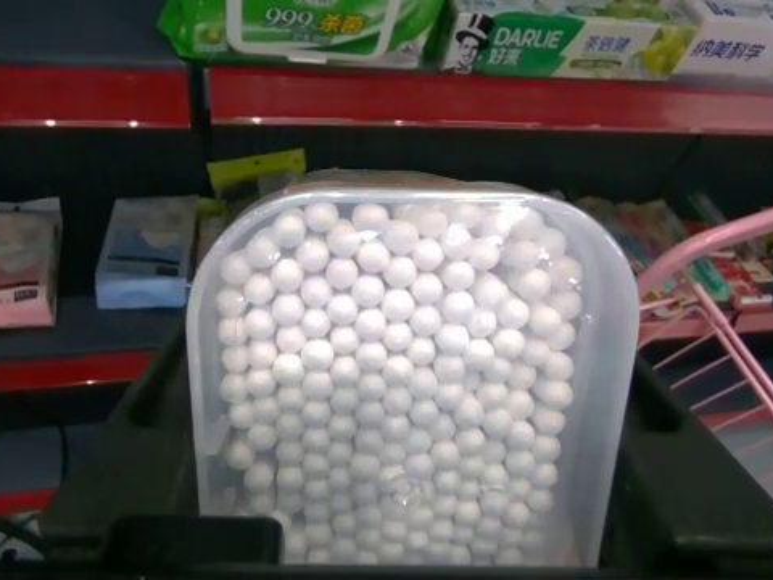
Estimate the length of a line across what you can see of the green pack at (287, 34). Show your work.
True size ≈ 19.5 cm
Opposite edges: (166, 34), (429, 34)
Size in pixels = 429 - 166 = 263 px
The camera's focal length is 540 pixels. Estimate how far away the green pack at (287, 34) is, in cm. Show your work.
Depth = focal length · true size / size in pixels = 540 · 19.5 / 263 = 40.0 cm
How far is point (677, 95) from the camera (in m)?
0.486
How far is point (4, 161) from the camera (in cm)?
78.4
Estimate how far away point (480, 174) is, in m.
0.919
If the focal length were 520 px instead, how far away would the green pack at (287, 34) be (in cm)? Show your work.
Depth = focal length · true size / size in pixels = 520 · 19.5 / 263 = 38.6 cm
